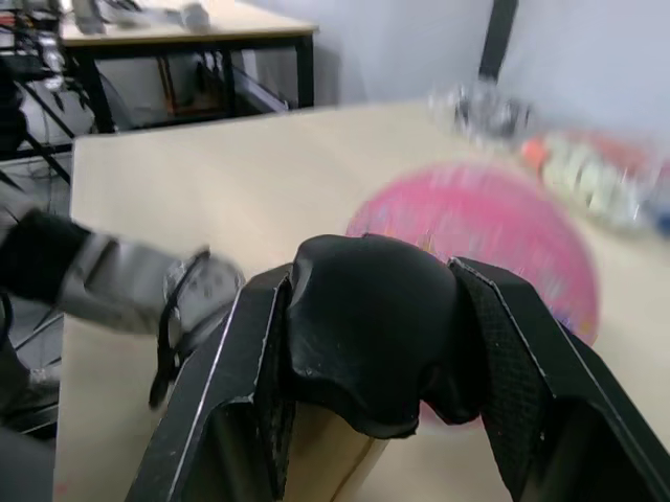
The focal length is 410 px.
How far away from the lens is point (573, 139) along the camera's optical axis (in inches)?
24.52

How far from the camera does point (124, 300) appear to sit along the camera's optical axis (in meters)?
0.277

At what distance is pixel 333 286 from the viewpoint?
0.074 meters

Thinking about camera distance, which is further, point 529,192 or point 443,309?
point 529,192

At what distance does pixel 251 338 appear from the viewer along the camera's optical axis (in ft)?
0.212

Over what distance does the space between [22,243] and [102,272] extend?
0.161ft

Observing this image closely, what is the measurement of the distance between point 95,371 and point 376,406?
348 mm

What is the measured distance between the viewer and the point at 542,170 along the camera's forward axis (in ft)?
1.972

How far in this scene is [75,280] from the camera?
268 millimetres

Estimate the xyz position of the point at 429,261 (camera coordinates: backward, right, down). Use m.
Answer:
(-0.086, 0.020, 0.003)

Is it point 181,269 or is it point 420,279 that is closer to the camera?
point 420,279

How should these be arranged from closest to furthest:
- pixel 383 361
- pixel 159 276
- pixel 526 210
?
pixel 383 361 < pixel 526 210 < pixel 159 276

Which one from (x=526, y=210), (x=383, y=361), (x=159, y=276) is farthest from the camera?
(x=159, y=276)

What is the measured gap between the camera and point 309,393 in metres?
0.065

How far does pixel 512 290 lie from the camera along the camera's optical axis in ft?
0.239

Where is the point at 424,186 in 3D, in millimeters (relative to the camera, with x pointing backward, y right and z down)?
(-259, 56, -39)

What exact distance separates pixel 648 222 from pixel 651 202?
0.026 metres

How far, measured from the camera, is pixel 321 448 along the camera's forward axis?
91 mm

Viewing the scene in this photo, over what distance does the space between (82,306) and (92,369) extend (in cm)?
9.2

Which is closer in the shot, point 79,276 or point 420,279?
point 420,279

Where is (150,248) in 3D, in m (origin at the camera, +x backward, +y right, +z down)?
(-0.303, -0.137, 0.000)

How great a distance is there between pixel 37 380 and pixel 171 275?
1.013 meters
